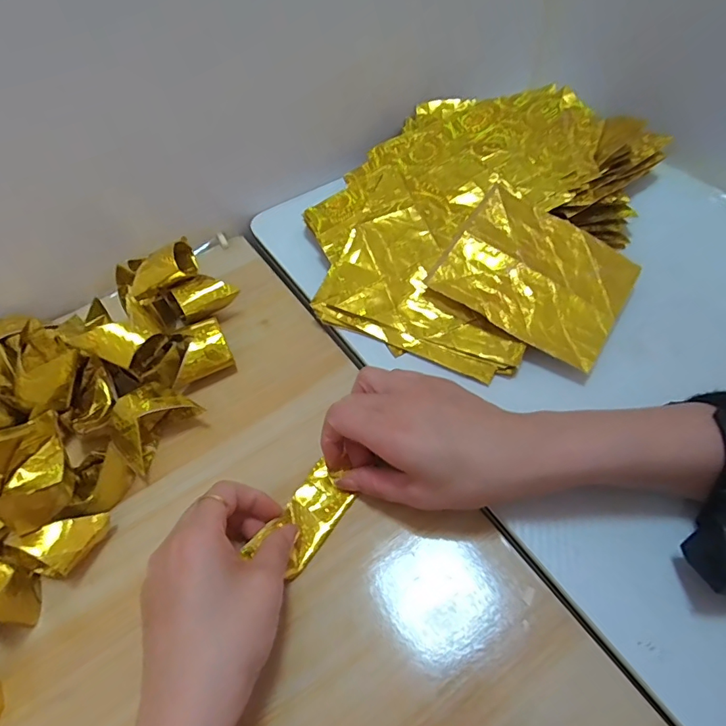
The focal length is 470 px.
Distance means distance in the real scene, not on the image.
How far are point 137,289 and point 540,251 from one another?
12.49 inches

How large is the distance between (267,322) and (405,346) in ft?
0.413

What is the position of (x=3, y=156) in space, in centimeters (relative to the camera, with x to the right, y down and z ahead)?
(-34.5, -19.9, 45.6)

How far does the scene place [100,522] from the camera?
29.0cm

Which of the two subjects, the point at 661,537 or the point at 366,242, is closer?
the point at 661,537

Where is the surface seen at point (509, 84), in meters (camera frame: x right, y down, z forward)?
(0.187, -0.355, 0.605)

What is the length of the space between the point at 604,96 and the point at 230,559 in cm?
56.4

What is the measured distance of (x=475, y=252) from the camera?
36.2 centimetres

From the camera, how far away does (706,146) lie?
41.6 cm

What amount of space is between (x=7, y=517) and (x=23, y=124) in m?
0.402

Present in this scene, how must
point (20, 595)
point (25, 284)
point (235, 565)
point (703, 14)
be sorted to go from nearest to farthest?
point (235, 565) < point (20, 595) < point (703, 14) < point (25, 284)

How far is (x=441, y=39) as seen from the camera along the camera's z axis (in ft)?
2.085

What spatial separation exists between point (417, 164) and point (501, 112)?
0.119 metres

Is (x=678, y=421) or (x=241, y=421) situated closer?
(x=678, y=421)

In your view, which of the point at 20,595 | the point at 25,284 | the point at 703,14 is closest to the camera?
the point at 20,595

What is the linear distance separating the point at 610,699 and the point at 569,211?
34.0cm

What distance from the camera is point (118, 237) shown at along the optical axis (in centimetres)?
48.9

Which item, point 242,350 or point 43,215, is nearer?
point 242,350

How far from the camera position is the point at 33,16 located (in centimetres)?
44.4

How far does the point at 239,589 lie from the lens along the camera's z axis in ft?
0.735

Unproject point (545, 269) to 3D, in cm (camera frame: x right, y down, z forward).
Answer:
(13.9, -7.1, 36.1)

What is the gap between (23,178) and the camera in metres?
0.466

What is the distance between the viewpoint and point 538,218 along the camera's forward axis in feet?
1.253
